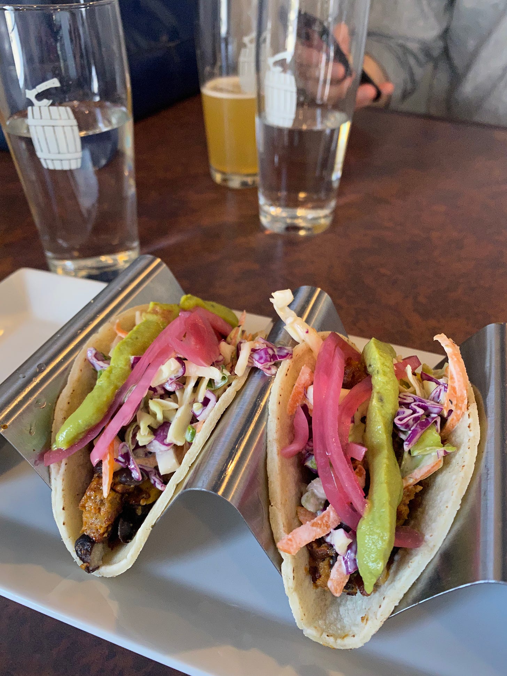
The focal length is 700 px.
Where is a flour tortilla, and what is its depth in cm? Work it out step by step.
Position in the image: (405, 565)
Edges: (324, 335), (354, 646)
Size in the image = √((354 - 324)² + (646 - 335)²) = 312 px
Actual size ≈ 11.7 cm
Distance = focal length × actual size / size in the image = 700 × 11.7 / 312 = 26.2 cm
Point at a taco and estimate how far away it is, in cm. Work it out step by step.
Position in the image: (362, 474)
Edges: (343, 647), (376, 342)
Size in the image = √((376 - 343)² + (647 - 342)²) = 307 px
Actual size ≈ 11.8 cm
Distance = focal length × actual size / size in the image = 700 × 11.8 / 307 = 26.9 cm
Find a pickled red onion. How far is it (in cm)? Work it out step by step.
Position in the image: (320, 443)
Edges: (322, 343), (346, 525)
Size in the image = √((346 - 322)² + (525 - 343)²) = 184 px
Actual size ≈ 7.0 cm
Distance = focal length × actual size / size in the image = 700 × 7.0 / 184 = 26.6 cm
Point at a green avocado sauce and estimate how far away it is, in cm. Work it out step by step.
Position in the image: (379, 466)
Edges: (371, 591), (383, 344)
Size in the image = √((383 - 371)² + (591 - 344)²) = 247 px
Actual size ≈ 9.2 cm
Distance = focal length × actual size / size in the image = 700 × 9.2 / 247 = 26.1 cm
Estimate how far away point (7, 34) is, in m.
0.324
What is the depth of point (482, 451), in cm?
26.9
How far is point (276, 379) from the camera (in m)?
0.284
